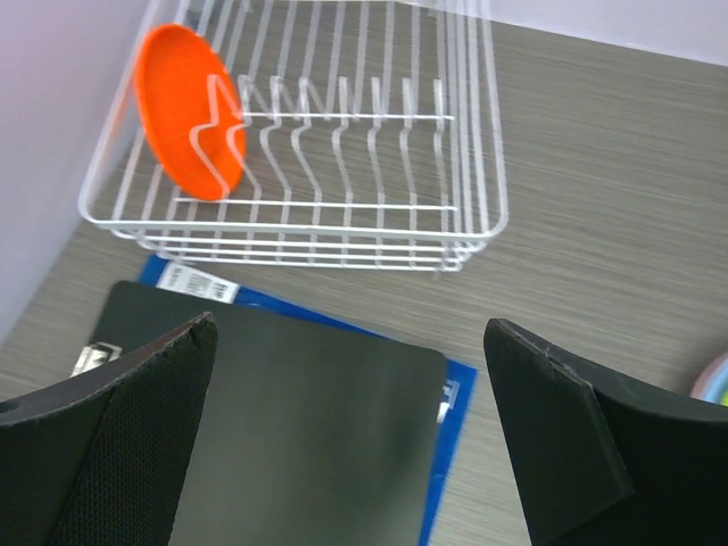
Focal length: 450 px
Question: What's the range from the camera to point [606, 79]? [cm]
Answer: Somewhere near 50.8 cm.

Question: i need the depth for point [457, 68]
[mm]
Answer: It's 518 mm away.

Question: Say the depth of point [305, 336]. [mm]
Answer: Looks like 380 mm.

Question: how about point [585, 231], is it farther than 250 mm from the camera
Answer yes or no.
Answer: yes

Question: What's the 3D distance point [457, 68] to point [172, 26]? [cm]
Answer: Roughly 31.0 cm.

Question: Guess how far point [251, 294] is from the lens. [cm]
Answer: Approximately 40.0 cm.

